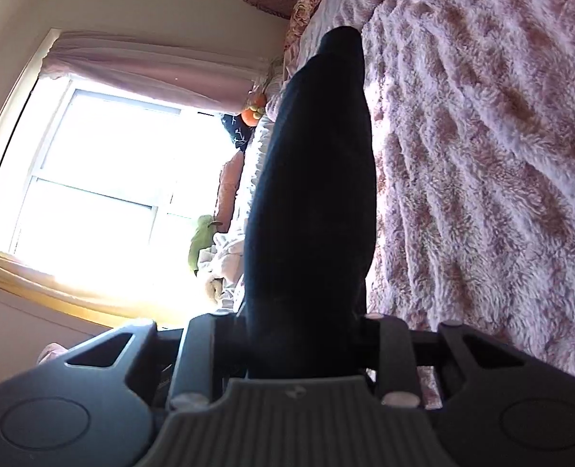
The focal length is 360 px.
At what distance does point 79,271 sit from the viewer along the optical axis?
2.149 meters

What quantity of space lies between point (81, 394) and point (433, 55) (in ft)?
1.867

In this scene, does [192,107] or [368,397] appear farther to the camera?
[192,107]

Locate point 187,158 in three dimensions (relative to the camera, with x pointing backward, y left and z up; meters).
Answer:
(-2.513, 0.731, 0.539)

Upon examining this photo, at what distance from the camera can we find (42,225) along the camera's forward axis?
213.3cm

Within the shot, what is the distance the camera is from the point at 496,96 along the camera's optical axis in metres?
0.316

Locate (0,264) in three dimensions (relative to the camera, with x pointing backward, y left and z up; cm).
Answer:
(-153.8, 161.5, -20.0)

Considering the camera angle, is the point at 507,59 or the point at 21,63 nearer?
the point at 507,59

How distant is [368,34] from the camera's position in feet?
2.603

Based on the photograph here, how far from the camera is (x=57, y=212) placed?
2192mm

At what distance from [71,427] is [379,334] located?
71mm

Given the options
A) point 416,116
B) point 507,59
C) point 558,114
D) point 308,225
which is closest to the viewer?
point 308,225

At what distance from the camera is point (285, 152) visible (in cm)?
9.3

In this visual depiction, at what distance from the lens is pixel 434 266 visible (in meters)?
0.396

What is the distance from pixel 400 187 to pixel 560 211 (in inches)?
11.54

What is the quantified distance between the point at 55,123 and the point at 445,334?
2972 millimetres

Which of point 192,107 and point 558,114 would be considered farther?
point 192,107

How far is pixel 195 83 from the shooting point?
185.9cm

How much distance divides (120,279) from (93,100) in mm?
1444

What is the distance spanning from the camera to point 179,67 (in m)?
1.829

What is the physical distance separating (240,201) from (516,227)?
1.668 metres

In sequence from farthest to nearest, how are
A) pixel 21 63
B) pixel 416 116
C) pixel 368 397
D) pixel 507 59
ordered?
pixel 21 63 → pixel 416 116 → pixel 507 59 → pixel 368 397

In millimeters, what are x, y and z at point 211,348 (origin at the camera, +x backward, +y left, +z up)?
(-78, 17, -26)
